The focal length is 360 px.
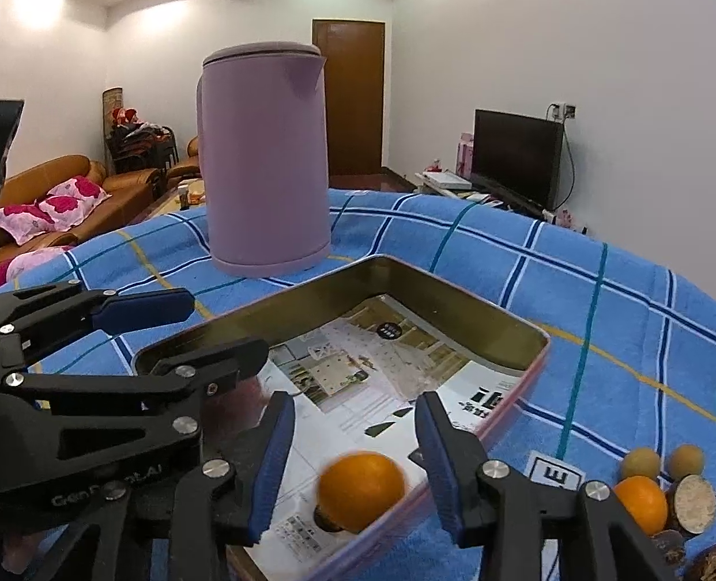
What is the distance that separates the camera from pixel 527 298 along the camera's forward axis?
0.898 feet

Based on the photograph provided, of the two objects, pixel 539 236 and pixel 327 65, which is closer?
pixel 539 236

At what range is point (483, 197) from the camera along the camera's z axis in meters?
1.915

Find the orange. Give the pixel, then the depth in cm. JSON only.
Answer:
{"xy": [361, 489], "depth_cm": 11.6}

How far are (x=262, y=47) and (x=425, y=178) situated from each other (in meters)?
2.181

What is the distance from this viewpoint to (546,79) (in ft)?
4.760

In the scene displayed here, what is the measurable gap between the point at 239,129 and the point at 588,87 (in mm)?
1705

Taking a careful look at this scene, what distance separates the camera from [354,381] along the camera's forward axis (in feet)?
0.716

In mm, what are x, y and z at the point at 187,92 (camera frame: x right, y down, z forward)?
(-1999, -2382, 3363)

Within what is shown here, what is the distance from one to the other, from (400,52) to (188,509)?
13.999 feet

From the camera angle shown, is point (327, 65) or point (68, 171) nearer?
point (68, 171)

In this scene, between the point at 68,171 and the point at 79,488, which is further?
the point at 68,171

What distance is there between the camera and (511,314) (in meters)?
0.207

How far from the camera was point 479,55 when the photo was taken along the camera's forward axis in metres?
1.985

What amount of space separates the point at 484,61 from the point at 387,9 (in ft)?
7.941

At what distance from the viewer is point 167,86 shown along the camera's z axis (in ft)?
10.689

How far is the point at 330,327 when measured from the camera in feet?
0.876

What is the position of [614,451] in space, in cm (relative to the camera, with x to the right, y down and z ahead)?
(16.0, 9.7, 16.0)
